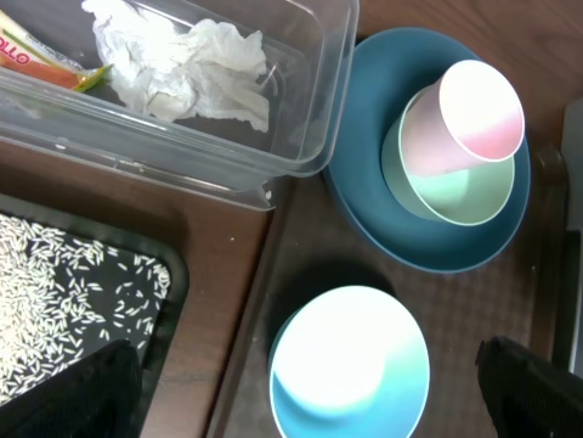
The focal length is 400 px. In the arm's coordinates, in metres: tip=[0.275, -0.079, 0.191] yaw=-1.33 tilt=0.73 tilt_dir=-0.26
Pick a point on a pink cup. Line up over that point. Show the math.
Pink cup: at (464, 125)
Where the gripper would land: (193, 310)
Error right in the image ≈ 0.191 m
Error up in the image ≈ 0.144 m
Image right, in the arm's axes = (cos(yaw), sin(yaw)) = (cos(-1.33), sin(-1.33)) = (0.238, -0.971)
Image up, in the arm's axes = (-sin(yaw), cos(yaw)) = (0.971, 0.238)
Move = error right × image right + error up × image up = 0.191 × (0.238, -0.971) + 0.144 × (0.971, 0.238) = (0.185, -0.151) m
Goal = tip + move = (0.275, -0.079) + (0.185, -0.151) = (0.460, -0.230) m
Length of the move = √(0.185² + (-0.151)²) = 0.239 m
Lined up before moving (within 0.02 m)? 0.239 ≥ 0.02, so no
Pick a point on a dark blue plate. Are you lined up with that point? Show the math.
Dark blue plate: at (402, 60)
Where the gripper would land: (193, 310)
Error right in the image ≈ 0.160 m
Error up in the image ≈ 0.212 m
Image right, in the arm's axes = (cos(yaw), sin(yaw)) = (cos(-1.33), sin(-1.33)) = (0.238, -0.971)
Image up, in the arm's axes = (-sin(yaw), cos(yaw)) = (0.971, 0.238)
Move = error right × image right + error up × image up = 0.160 × (0.238, -0.971) + 0.212 × (0.971, 0.238) = (0.244, -0.105) m
Goal = tip + move = (0.275, -0.079) + (0.244, -0.105) = (0.519, -0.184) m
Length of the move = √(0.244² + (-0.105)²) = 0.266 m
Lined up (within 0.02 m)? 0.266 ≥ 0.02, so no
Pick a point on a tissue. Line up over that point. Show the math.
Tissue: at (184, 74)
Where the gripper would land: (193, 310)
Error right in the image ≈ -0.019 m
Error up in the image ≈ 0.158 m
Image right, in the arm's axes = (cos(yaw), sin(yaw)) = (cos(-1.33), sin(-1.33)) = (0.238, -0.971)
Image up, in the arm's axes = (-sin(yaw), cos(yaw)) = (0.971, 0.238)
Move = error right × image right + error up × image up = -0.019 × (0.238, -0.971) + 0.158 × (0.971, 0.238) = (0.149, 0.056) m
Goal = tip + move = (0.275, -0.079) + (0.149, 0.056) = (0.424, -0.023) m
Length of the move = √(0.149² + 0.056²) = 0.159 m
Lined up before moving (within 0.02 m)? 0.159 ≥ 0.02, so no
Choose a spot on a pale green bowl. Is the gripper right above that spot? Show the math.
Pale green bowl: at (462, 198)
Where the gripper would land: (193, 310)
Error right in the image ≈ 0.220 m
Error up in the image ≈ 0.094 m
Image right, in the arm's axes = (cos(yaw), sin(yaw)) = (cos(-1.33), sin(-1.33)) = (0.238, -0.971)
Image up, in the arm's axes = (-sin(yaw), cos(yaw)) = (0.971, 0.238)
Move = error right × image right + error up × image up = 0.220 × (0.238, -0.971) + 0.094 × (0.971, 0.238) = (0.144, -0.191) m
Goal = tip + move = (0.275, -0.079) + (0.144, -0.191) = (0.419, -0.270) m
Length of the move = √(0.144² + (-0.191)²) = 0.239 m
Lined up (within 0.02 m)? 0.239 ≥ 0.02, so no
